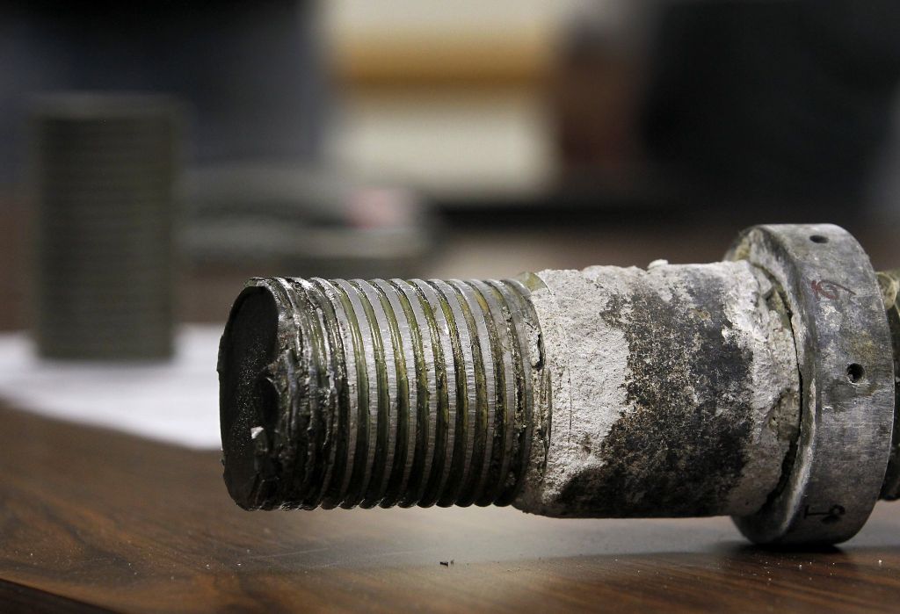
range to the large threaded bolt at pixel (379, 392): 764 mm
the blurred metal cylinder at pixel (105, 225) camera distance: 1254 mm
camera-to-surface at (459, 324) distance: 781 mm
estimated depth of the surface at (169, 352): 1255 mm
